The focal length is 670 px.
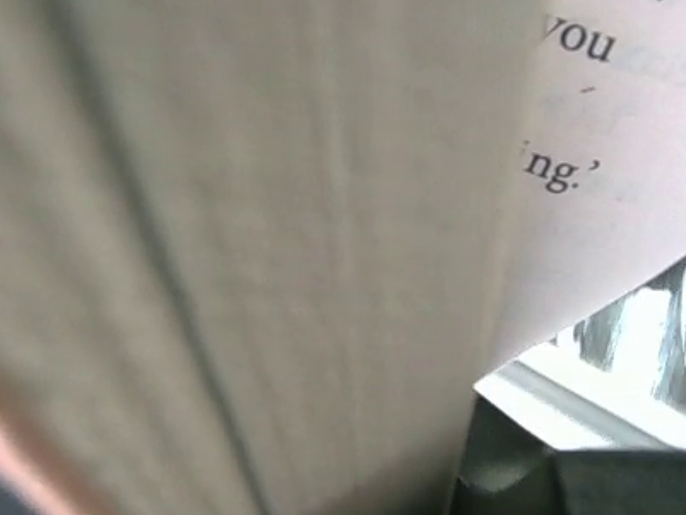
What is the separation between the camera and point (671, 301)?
6.76 inches

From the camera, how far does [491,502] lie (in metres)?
0.039

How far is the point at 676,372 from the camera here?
18.2 centimetres

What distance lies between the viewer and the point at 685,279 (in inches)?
6.48

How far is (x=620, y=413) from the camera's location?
0.207m
